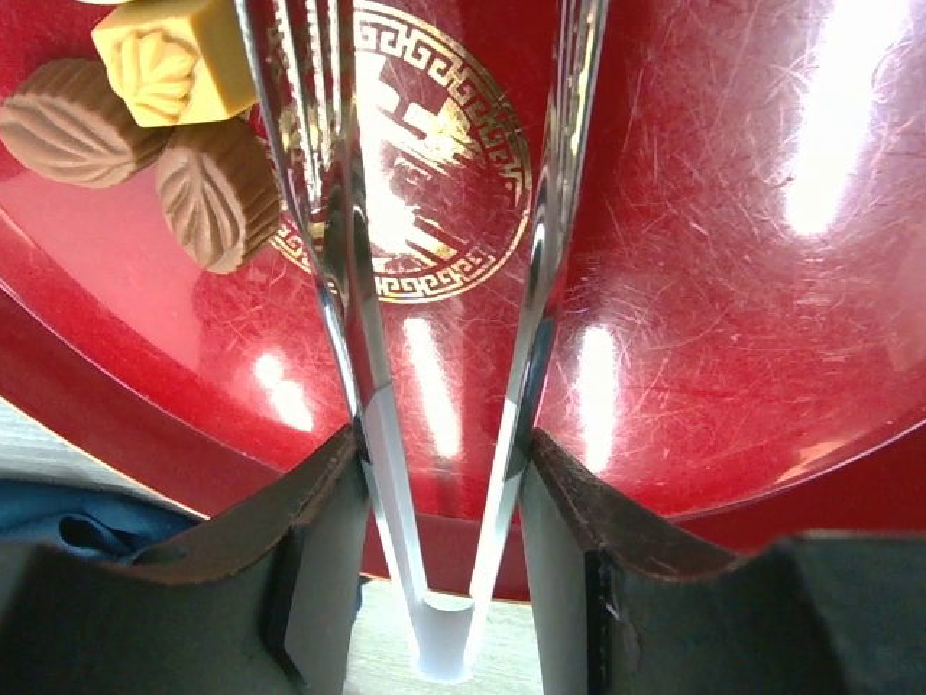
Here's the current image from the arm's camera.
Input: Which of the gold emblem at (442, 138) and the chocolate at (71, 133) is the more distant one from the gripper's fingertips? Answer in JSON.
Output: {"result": "chocolate"}
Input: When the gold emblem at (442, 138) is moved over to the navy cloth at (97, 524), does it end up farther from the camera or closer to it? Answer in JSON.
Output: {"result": "farther"}
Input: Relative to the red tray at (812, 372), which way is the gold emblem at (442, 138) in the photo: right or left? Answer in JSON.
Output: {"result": "left"}
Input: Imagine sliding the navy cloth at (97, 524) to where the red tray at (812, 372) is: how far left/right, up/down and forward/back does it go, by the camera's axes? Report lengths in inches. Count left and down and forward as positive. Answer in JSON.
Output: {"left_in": -9.9, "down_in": -3.0, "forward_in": -5.9}
